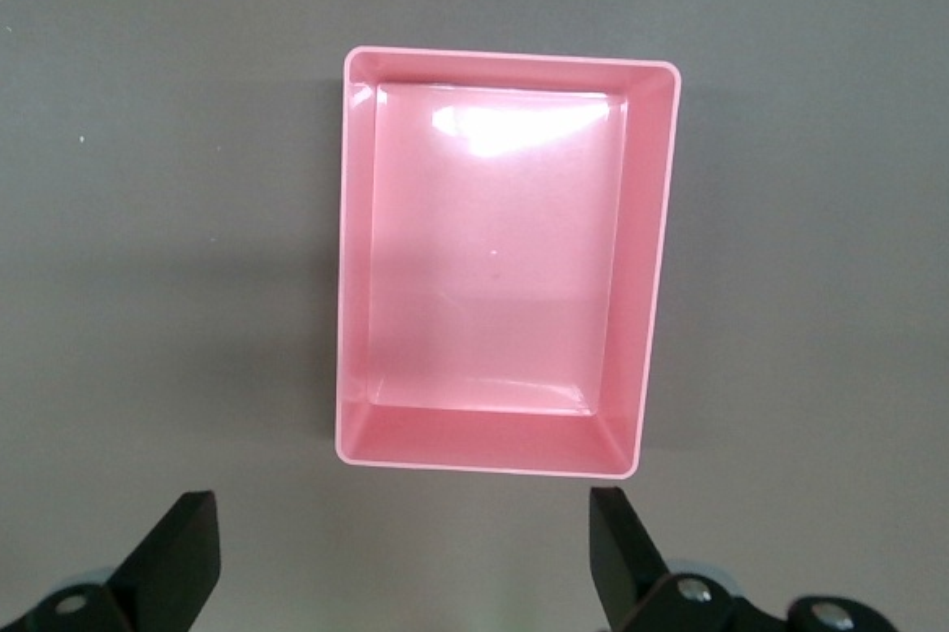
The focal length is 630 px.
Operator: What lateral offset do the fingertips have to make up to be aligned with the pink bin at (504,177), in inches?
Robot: right: 2.6 inches
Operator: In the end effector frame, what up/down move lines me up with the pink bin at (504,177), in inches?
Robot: up: 3.8 inches
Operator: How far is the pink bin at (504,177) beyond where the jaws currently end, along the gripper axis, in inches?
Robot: approx. 16.0 inches
